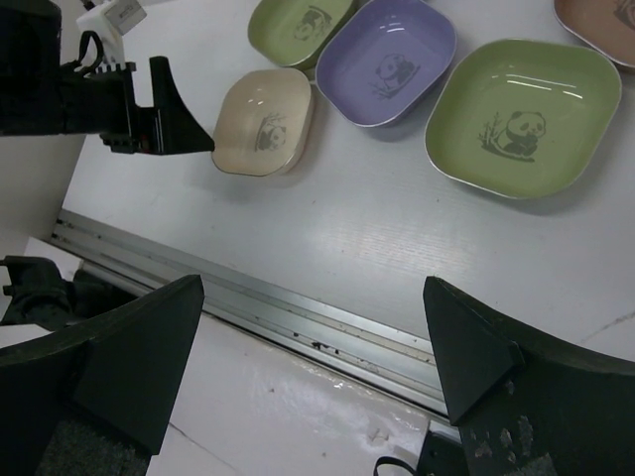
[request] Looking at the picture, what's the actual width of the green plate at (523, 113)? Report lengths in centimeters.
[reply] 14.5
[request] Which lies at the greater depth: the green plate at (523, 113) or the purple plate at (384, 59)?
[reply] purple plate
